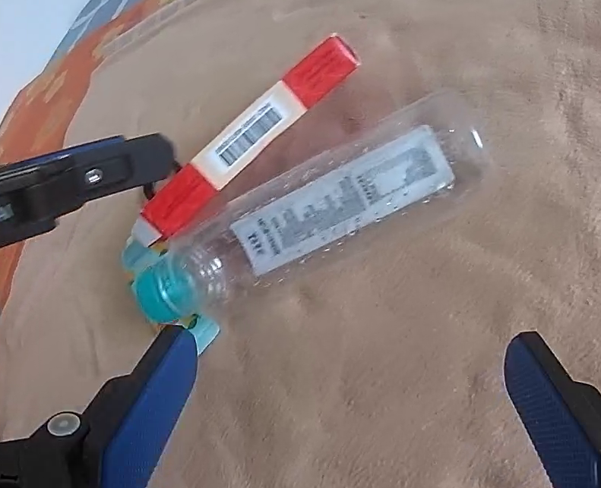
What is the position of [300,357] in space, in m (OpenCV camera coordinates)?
(-0.001, 0.055, 0.222)

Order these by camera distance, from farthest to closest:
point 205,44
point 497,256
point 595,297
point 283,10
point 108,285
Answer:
point 205,44 > point 283,10 > point 108,285 > point 497,256 > point 595,297

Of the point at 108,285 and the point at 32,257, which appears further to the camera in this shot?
the point at 32,257

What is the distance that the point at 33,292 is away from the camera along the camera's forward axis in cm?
39.2

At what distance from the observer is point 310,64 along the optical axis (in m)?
0.220

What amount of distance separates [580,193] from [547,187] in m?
0.016

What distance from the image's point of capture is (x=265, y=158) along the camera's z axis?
292 mm

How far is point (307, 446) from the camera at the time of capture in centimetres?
20.3

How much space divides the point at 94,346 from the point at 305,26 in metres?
0.286

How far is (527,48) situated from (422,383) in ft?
0.624

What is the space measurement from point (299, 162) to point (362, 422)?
0.504ft

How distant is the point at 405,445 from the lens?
0.596 feet

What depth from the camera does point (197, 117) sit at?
1.160 feet

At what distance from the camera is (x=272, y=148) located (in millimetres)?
294

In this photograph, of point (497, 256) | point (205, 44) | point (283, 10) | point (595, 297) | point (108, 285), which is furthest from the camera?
point (205, 44)

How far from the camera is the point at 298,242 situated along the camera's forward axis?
250 millimetres

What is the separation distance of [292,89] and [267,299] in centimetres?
10.9

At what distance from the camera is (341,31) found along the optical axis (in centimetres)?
31.1

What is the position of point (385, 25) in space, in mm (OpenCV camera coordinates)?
(56, -149, 291)

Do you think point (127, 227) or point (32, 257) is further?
point (32, 257)

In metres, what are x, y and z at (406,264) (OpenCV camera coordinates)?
(0.049, 0.010, 0.214)

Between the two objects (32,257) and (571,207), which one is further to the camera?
(32,257)

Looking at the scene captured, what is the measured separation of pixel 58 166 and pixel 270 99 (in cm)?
11.5
